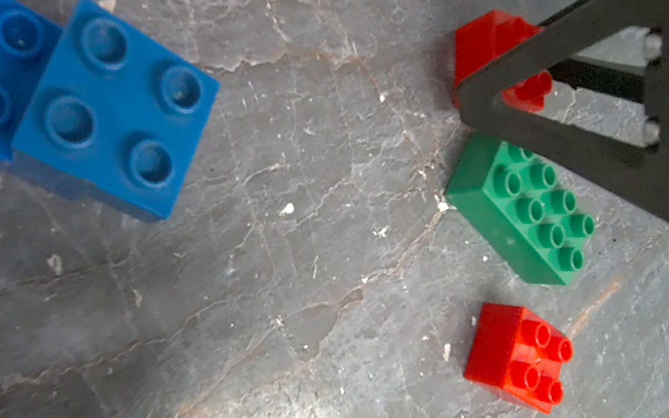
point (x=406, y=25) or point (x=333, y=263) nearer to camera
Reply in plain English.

Point (x=333, y=263) is closer to the camera.

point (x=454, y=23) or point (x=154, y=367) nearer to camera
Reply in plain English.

Point (x=154, y=367) is closer to the camera.

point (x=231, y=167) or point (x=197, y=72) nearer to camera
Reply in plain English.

Point (x=197, y=72) is closer to the camera.

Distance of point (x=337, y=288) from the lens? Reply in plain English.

About 16.5 centimeters.

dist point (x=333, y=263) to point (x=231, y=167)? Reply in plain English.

About 4.8 centimeters.

